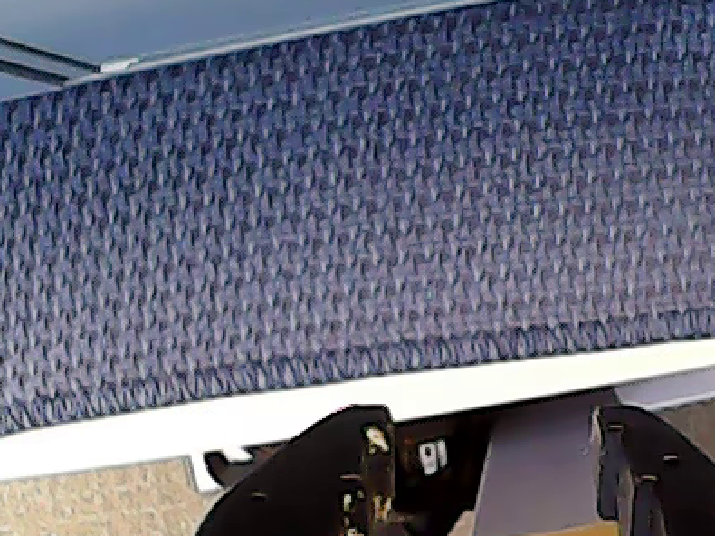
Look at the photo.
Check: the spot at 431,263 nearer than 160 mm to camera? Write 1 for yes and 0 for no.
0
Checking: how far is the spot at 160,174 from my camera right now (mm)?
274 mm
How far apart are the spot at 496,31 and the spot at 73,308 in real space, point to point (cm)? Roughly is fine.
12 cm
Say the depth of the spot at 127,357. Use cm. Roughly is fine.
28 cm
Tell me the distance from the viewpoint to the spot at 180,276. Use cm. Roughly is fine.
28 cm
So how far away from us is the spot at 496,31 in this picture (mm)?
258 mm
